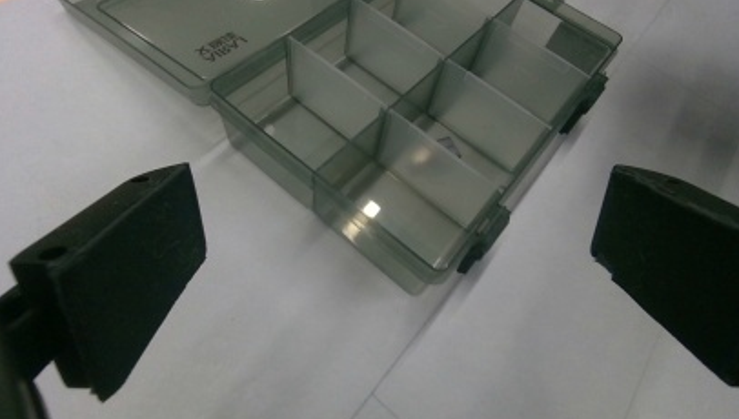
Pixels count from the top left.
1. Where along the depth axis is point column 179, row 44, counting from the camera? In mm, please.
approx. 232 millimetres
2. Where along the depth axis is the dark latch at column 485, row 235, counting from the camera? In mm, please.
approx. 162 millimetres
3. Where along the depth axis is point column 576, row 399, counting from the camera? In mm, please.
approx. 171 millimetres
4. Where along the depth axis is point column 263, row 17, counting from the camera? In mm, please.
approx. 257 millimetres
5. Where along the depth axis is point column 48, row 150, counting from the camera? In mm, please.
approx. 193 millimetres
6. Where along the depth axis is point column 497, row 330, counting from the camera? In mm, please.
approx. 181 millimetres
